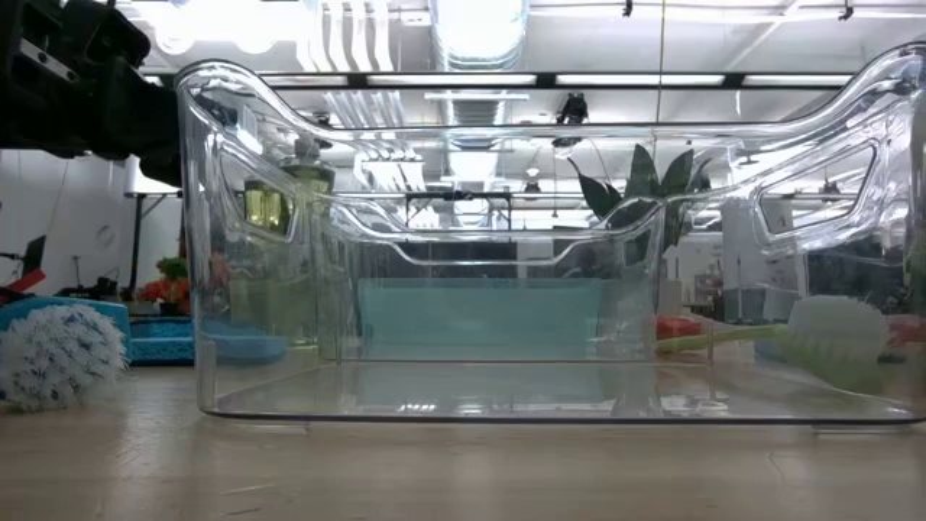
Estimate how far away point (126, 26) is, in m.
0.370
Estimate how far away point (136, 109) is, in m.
0.347
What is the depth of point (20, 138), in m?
0.340
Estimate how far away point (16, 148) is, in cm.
36.2
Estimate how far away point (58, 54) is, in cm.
34.2
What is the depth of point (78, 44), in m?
0.345
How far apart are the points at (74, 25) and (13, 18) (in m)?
0.087
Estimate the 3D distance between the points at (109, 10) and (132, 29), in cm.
2.6
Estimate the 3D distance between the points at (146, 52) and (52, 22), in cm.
10.5
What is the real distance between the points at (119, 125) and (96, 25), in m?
0.082
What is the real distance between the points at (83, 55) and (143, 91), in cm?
5.4
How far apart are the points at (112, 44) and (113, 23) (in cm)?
1.5
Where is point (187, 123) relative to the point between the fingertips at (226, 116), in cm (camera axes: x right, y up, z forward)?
-2.3, -0.9, -1.2
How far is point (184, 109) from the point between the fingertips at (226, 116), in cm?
2.8
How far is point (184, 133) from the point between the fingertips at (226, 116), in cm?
3.3
